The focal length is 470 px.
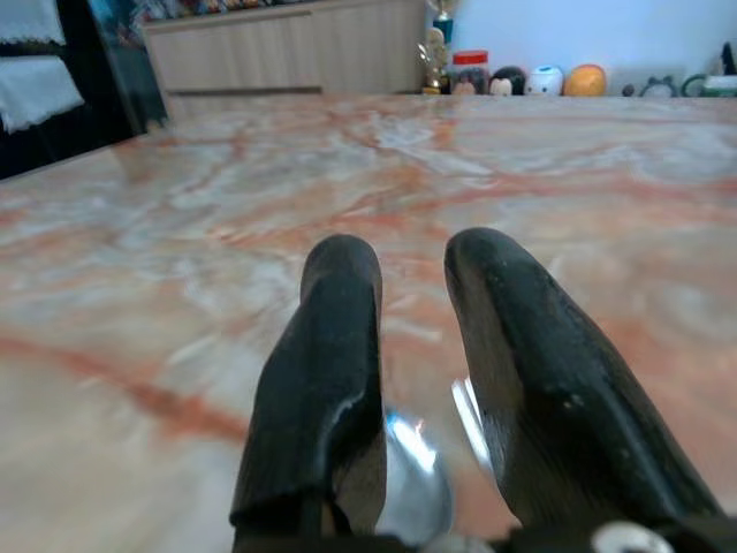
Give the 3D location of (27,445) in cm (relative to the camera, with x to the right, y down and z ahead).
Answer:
(-16.3, 8.2, 21.8)

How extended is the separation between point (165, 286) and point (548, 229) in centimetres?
28.9

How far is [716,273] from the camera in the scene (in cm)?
28.4

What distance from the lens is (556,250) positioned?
1.065 feet

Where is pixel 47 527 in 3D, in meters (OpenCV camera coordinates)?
(-0.126, 0.100, 0.180)

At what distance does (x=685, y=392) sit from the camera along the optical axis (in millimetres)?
208

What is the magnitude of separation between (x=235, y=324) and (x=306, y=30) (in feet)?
2.997

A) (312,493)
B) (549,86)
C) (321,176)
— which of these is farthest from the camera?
(549,86)

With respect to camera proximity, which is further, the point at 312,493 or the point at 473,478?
the point at 473,478

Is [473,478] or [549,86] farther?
[549,86]

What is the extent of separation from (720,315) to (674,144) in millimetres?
327

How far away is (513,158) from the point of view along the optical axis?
0.498 meters

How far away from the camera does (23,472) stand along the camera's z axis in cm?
20.4

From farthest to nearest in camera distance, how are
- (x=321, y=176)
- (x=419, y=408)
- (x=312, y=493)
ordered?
(x=321, y=176) > (x=419, y=408) > (x=312, y=493)

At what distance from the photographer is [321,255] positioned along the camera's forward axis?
0.332 ft

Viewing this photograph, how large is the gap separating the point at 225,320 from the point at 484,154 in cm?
35.7

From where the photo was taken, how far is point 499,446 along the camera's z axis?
8.1 cm

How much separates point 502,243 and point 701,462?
0.156 metres

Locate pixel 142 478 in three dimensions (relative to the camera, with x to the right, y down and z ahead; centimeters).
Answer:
(-9.7, 8.8, 19.5)

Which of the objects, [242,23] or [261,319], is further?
[242,23]

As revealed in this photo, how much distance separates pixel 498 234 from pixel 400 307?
0.613 feet

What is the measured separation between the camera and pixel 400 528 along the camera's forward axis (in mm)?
166

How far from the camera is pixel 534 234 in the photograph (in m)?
0.347
